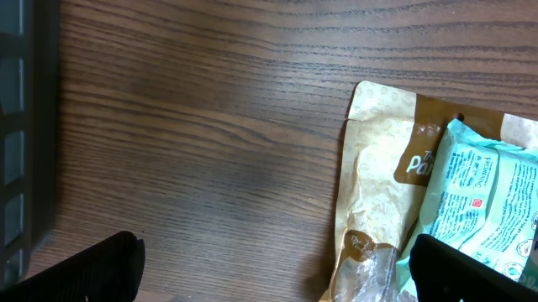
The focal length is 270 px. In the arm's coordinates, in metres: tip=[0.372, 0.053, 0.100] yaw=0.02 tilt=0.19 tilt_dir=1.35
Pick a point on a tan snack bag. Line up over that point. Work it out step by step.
Tan snack bag: at (398, 120)
Spot straight below the gripper: (261, 158)
Gap right in the image ≈ 0.095 m
Gap up in the image ≈ 0.029 m
Image right, in the arm's axes = (cos(yaw), sin(yaw)) = (cos(0.02), sin(0.02)) = (1.000, 0.020)
Image up, in the arm's axes = (-sin(yaw), cos(yaw)) = (-0.020, 1.000)
Move = gap right · image right + gap up · image up = 0.095 · (1.000, 0.020) + 0.029 · (-0.020, 1.000) = (0.094, 0.031) m
New position = tip + move = (0.372, 0.053) + (0.094, 0.031) = (0.466, 0.084) m
Distance to move = √(0.094² + 0.031²) = 0.099 m
Lined up already (within 0.02 m)? 0.099 ≥ 0.02, so no
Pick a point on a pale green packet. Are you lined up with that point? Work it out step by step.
Pale green packet: at (479, 209)
Spot straight below the gripper: (261, 158)
Gap right in the image ≈ 0.140 m
Gap up in the image ≈ -0.024 m
Image right, in the arm's axes = (cos(yaw), sin(yaw)) = (cos(0.02), sin(0.02)) = (1.000, 0.020)
Image up, in the arm's axes = (-sin(yaw), cos(yaw)) = (-0.020, 1.000)
Move = gap right · image right + gap up · image up = 0.140 · (1.000, 0.020) + (-0.024) · (-0.020, 1.000) = (0.140, -0.021) m
New position = tip + move = (0.372, 0.053) + (0.140, -0.021) = (0.512, 0.032) m
Distance to move = √(0.140² + (-0.021)²) = 0.142 m
Lined up (within 0.02 m)? 0.142 ≥ 0.02, so no
